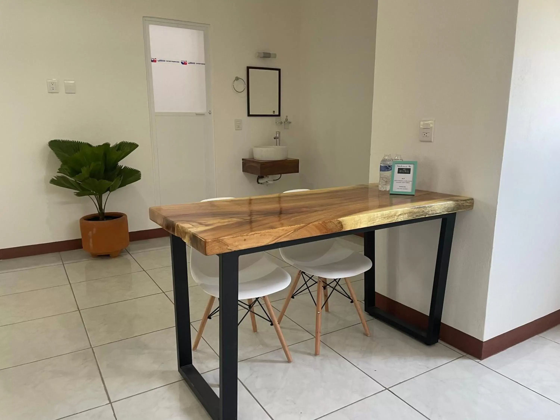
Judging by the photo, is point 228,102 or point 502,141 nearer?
point 502,141

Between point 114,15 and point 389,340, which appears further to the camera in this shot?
point 114,15

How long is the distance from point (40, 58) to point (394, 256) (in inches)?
127

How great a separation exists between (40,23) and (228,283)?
10.6 feet

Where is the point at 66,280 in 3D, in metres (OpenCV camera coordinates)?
(-1.56, 0.52, 3.09)

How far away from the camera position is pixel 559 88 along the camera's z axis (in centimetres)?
198

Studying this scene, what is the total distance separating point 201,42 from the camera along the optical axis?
4.24 m

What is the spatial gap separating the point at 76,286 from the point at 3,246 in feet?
3.56

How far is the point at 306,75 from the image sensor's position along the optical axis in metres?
4.72

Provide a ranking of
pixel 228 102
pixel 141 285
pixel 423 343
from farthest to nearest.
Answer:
pixel 228 102, pixel 141 285, pixel 423 343

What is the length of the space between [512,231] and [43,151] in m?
3.54

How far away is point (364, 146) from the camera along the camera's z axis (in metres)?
3.97

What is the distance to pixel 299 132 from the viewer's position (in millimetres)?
4852

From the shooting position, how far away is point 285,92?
472cm

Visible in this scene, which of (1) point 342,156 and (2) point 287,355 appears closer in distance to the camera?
(2) point 287,355

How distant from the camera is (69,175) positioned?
11.0 ft

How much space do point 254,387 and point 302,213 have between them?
807 millimetres

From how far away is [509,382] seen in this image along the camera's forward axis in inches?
72.7

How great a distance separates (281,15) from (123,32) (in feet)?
5.55

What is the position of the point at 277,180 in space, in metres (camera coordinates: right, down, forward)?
(-0.03, -0.33, 4.85)

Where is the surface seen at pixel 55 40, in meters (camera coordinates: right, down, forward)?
(-1.87, -1.42, 3.51)

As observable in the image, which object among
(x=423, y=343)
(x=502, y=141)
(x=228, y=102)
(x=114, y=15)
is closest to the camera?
(x=502, y=141)

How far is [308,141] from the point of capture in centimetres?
475
